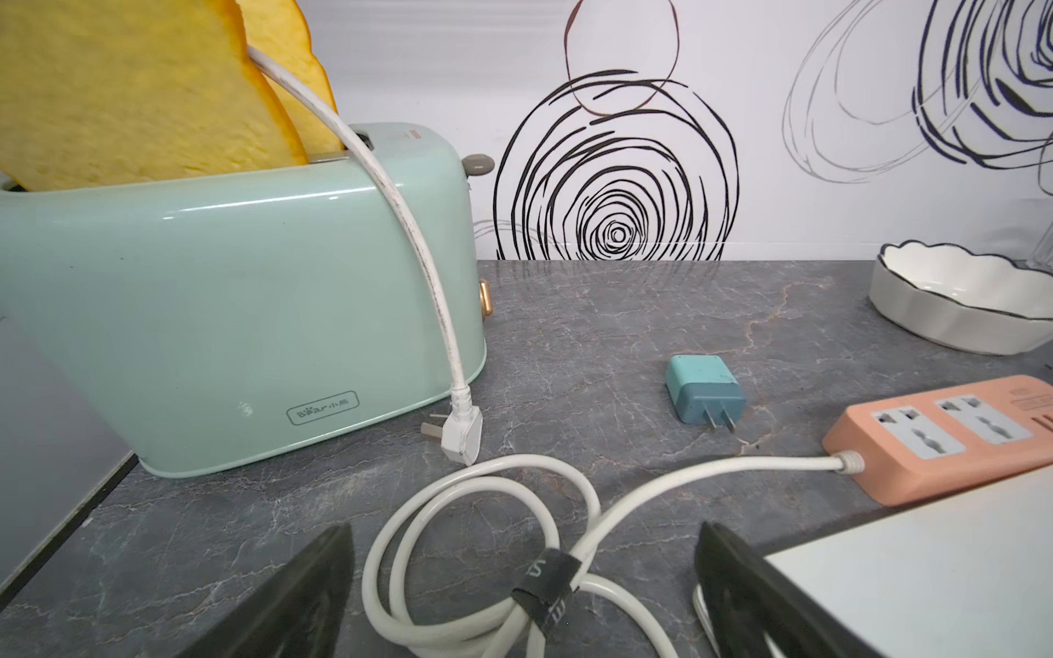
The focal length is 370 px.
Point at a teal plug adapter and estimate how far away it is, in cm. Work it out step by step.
Position in the image: (707, 396)
Endpoints: (699, 423), (711, 355)
Span in the image = √((711 - 699)² + (423 - 355)²) = 69 px
True span ≈ 5.1 cm
Distance from the camera = focal length · true span / span in the image = 370 · 5.1 / 69 = 27.3 cm
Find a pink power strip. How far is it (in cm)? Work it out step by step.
Position in the image: (938, 442)
Endpoints: (933, 391), (952, 491)
Span in the image = √((952 - 933)² + (491 - 391)²) = 102 px
True span ≈ 6.4 cm
Distance from the camera = focal length · true span / span in the image = 370 · 6.4 / 102 = 23.2 cm
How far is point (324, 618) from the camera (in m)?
0.082
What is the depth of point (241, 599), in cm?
18.5
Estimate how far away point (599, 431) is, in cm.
26.2
